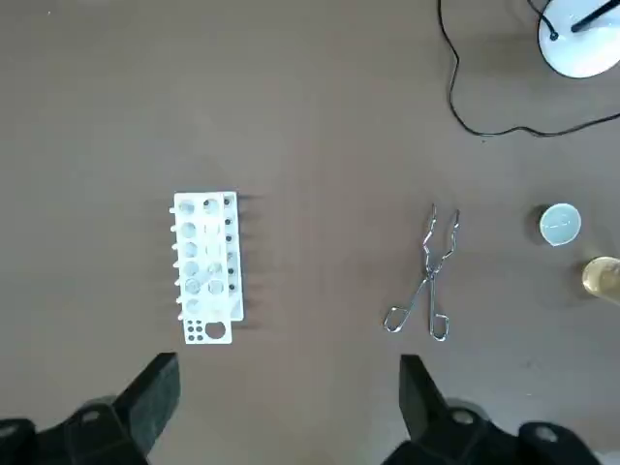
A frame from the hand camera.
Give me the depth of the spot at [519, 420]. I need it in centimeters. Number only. 67.7
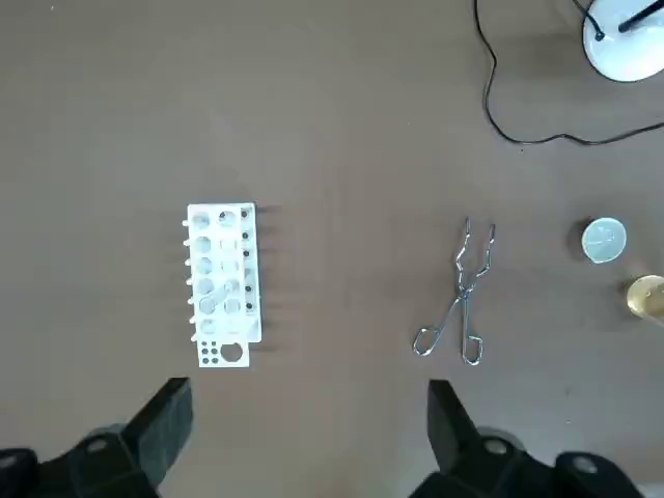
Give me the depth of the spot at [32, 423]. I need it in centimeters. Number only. 67.9
